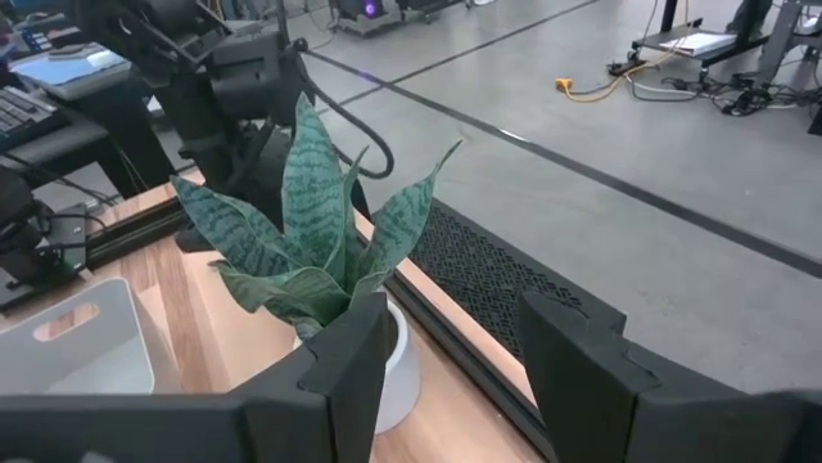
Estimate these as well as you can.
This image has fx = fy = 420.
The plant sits 12 centimeters from the gripper's fingertips.
